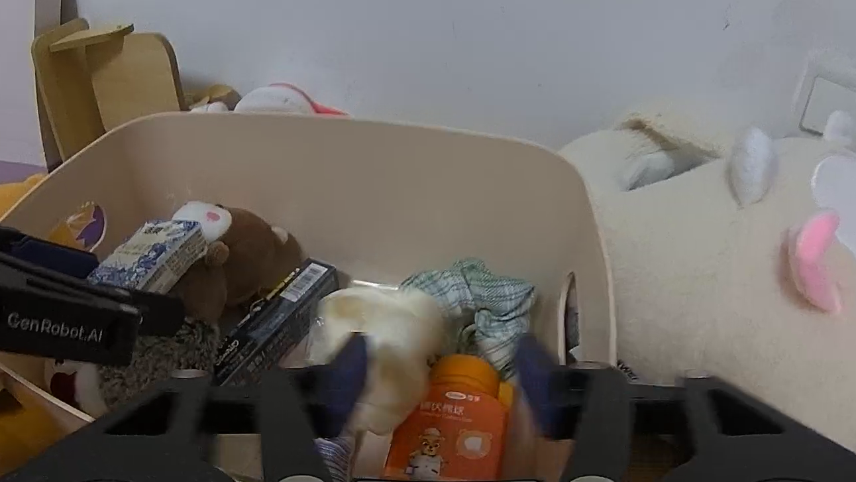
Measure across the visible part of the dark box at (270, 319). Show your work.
Physical span ≈ 3.3 cm
Edges: (256, 305), (296, 345)
Apparent span = √((296 − 256)² + (345 − 305)²) = 57 px
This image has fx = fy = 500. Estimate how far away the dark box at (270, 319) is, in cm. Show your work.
Distance = focal length × physical span ÷ apparent span = 500 × 3.3 ÷ 57 = 28.9 cm
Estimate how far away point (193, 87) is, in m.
0.468
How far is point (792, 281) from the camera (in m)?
0.168
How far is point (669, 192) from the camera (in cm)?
23.4
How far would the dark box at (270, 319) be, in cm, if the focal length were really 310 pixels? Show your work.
Distance = focal length × physical span ÷ apparent span = 310 × 3.3 ÷ 57 = 17.9 cm
